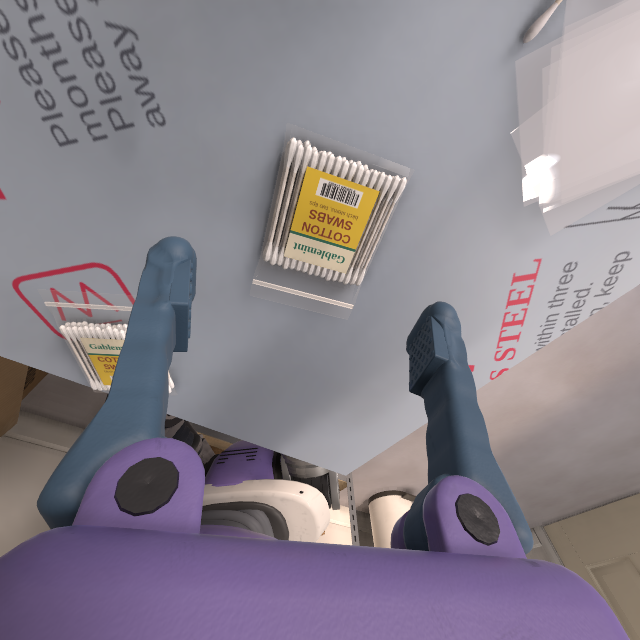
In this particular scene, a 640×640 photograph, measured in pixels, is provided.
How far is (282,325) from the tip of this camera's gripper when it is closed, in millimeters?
111

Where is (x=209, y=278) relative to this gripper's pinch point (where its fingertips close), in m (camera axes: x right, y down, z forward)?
(-0.077, -0.020, 0.080)

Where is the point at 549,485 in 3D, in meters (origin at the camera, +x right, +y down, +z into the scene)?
(1.277, 0.921, 1.637)

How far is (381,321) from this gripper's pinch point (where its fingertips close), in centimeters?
12.0

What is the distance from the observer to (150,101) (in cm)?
15.3

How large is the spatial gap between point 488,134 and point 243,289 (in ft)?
0.59

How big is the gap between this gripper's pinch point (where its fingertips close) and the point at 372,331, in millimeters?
123

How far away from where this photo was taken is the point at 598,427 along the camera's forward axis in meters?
1.31

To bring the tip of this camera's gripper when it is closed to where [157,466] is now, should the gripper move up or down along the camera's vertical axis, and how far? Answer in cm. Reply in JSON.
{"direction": "down", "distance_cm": 3.6}

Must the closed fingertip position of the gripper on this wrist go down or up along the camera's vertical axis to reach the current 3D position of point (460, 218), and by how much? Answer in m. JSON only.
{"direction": "up", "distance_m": 0.056}

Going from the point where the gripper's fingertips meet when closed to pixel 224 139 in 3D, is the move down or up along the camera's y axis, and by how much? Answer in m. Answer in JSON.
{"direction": "up", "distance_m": 0.090}

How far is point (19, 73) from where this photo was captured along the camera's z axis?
14.5 cm

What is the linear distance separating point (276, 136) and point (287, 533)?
728 mm

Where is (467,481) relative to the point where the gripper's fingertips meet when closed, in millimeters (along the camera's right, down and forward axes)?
(37, 47, -68)

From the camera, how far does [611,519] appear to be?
1.74 m

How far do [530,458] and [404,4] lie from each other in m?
1.86

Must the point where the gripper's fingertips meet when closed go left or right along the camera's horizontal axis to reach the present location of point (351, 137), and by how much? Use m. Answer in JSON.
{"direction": "right", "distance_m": 0.021}

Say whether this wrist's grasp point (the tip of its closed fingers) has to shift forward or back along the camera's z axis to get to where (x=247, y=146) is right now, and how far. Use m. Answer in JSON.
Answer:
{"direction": "forward", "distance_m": 0.031}

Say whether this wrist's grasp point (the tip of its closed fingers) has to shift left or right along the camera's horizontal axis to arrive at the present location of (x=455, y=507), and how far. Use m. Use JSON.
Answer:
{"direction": "right", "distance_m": 0.032}

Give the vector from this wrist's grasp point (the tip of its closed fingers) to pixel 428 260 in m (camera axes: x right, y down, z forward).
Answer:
(0.081, -0.032, 0.074)
